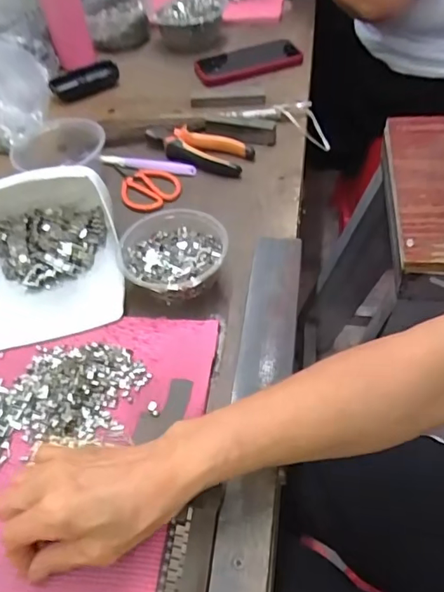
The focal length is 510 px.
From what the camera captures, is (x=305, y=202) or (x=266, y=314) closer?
(x=266, y=314)

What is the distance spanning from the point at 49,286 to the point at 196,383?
200 mm

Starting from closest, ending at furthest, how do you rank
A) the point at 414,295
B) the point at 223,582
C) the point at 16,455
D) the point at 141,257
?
the point at 223,582
the point at 16,455
the point at 141,257
the point at 414,295

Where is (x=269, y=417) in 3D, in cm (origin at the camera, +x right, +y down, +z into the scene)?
(3.1, 8.0, 33.7)

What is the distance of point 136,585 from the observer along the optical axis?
0.336 meters

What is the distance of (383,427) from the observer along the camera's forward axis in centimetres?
35.0

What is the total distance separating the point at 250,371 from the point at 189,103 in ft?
1.567

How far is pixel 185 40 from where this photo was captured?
91.6cm

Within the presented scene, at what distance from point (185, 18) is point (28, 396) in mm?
703

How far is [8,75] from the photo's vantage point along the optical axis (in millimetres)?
756

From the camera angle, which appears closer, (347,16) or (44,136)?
(44,136)

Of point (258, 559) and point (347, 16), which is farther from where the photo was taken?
point (347, 16)

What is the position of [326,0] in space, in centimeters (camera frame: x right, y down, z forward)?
(21.5, -60.5, 104.6)

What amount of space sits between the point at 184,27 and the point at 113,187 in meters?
0.377

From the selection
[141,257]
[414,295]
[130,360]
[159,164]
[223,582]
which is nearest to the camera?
[223,582]

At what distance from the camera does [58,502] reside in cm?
30.7

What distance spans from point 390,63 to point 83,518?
1.122m

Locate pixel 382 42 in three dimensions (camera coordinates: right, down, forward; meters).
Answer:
(0.332, -0.523, 1.053)

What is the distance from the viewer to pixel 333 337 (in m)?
1.216

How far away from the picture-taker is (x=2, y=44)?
77.6 cm

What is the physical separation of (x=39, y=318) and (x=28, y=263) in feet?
0.230

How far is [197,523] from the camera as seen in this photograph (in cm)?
35.7

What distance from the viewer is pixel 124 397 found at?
1.412 ft
